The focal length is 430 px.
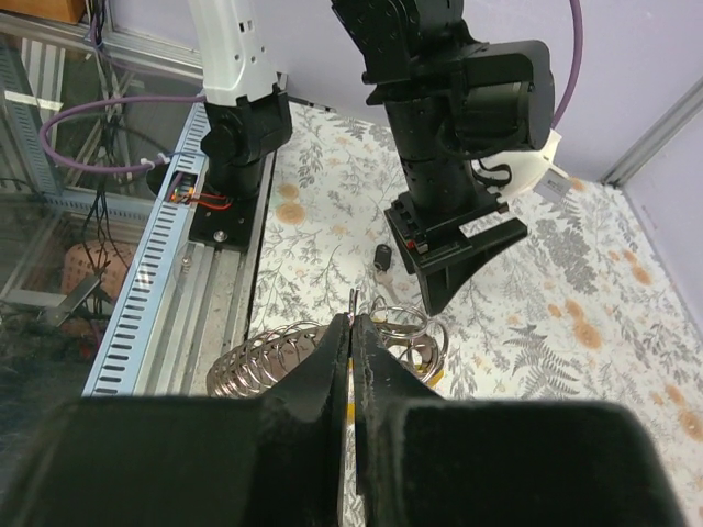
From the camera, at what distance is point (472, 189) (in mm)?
361

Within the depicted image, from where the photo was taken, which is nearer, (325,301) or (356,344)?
(356,344)

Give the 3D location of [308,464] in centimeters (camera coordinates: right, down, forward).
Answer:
(-0.5, 2.3, 4.9)

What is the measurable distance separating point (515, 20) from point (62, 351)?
0.764 metres

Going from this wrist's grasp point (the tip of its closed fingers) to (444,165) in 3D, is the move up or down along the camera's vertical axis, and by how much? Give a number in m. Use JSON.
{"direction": "up", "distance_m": 0.099}

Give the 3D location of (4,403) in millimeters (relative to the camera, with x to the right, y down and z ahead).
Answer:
(-293, 113, 355)

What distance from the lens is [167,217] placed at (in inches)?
20.10

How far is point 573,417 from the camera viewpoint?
1.31 inches

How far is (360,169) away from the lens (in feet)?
2.188

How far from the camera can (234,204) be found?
0.538 meters

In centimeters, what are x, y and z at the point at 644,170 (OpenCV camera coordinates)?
(59.5, -20.1, 87.6)

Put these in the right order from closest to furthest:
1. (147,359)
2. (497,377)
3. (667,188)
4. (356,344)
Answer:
(356,344), (147,359), (497,377), (667,188)

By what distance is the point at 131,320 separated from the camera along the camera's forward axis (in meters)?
0.428

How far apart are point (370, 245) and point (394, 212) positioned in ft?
0.576

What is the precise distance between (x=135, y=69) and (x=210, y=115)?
0.324 m

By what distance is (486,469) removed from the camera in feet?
0.101

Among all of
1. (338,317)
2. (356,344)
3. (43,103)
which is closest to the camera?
(356,344)

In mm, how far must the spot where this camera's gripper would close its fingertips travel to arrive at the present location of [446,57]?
221

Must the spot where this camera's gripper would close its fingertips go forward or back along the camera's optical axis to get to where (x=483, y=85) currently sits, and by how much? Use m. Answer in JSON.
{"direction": "forward", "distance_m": 0.132}

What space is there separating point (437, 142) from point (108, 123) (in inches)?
18.84

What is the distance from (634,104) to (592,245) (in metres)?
0.295

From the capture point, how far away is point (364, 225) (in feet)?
1.967

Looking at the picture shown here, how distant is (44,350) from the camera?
1.269 ft

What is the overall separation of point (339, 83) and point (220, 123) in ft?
1.266

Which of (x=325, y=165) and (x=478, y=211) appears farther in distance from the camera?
(x=325, y=165)

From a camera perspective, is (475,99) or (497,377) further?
(497,377)

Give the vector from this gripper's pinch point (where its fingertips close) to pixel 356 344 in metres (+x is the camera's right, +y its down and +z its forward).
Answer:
(0.001, 0.002, -0.034)
